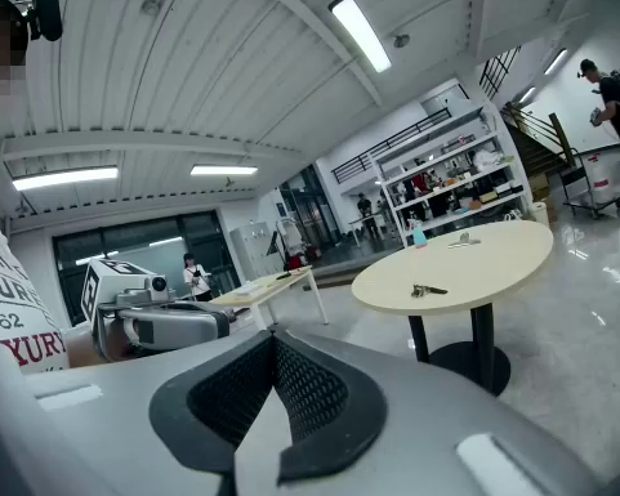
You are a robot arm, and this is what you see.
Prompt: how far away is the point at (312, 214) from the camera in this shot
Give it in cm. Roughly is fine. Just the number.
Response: 553

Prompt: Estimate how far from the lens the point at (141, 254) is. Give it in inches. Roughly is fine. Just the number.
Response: 114

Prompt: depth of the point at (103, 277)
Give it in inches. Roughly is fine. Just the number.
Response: 5

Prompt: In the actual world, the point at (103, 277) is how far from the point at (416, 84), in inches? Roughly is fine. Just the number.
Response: 165

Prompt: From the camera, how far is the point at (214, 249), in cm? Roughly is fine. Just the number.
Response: 402

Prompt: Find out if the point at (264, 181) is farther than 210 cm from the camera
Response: yes

